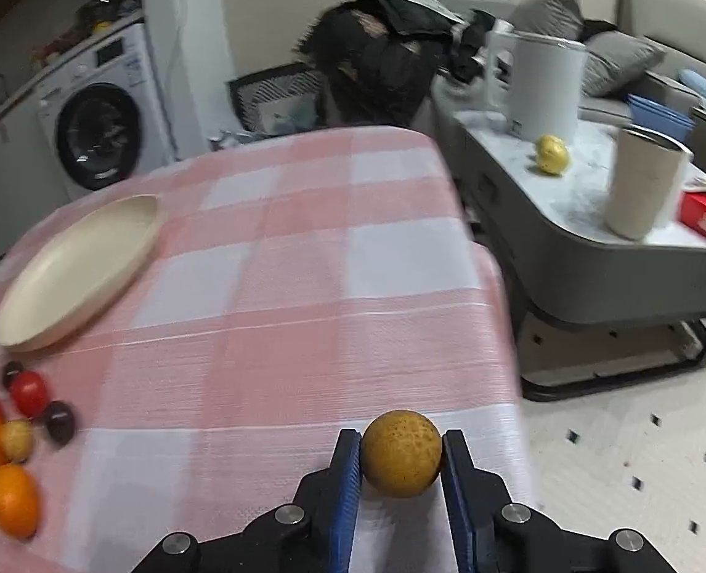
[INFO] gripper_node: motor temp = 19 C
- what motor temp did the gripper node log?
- 19 C
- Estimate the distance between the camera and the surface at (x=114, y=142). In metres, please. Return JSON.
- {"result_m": 1.384}
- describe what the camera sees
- A two-fingered gripper holds a small round brownish-yellow object over a pink and white checked tablecloth, with a cream plate and other small round items to the left and a room with a washing machine behind.
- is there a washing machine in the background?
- Yes, at the upper left.
